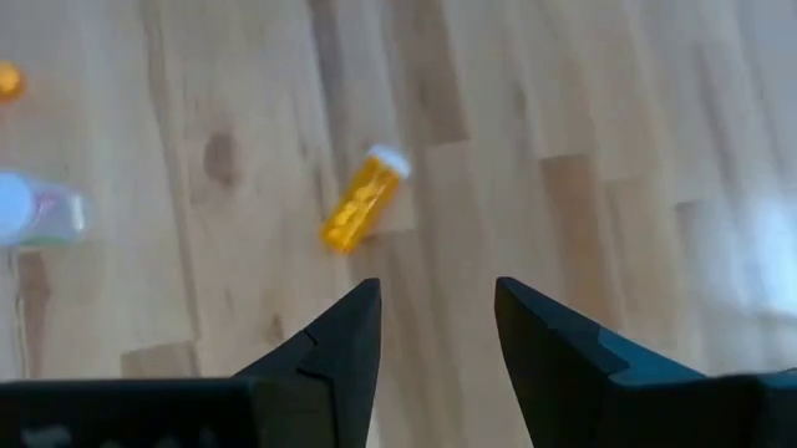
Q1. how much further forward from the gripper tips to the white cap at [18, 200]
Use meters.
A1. about 0.070 meters

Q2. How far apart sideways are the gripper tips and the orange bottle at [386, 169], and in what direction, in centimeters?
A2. left 2.2 centimeters

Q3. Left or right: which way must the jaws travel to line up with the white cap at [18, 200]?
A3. left

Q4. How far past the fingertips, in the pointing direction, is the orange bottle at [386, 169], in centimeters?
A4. about 13.5 centimeters

